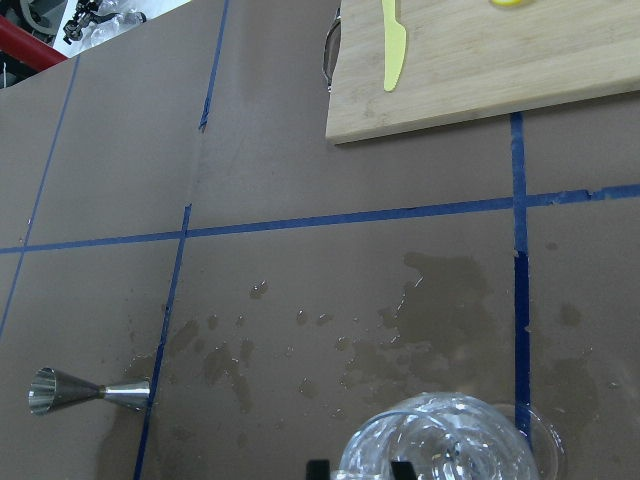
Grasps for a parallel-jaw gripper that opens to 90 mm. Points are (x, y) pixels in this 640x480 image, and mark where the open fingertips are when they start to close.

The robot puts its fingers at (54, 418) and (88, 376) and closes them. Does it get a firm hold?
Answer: Yes

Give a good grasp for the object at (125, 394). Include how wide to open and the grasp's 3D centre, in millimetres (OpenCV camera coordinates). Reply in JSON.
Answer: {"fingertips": [[63, 426], [74, 359]], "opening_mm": 66, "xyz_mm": [-263, 160, 481]}

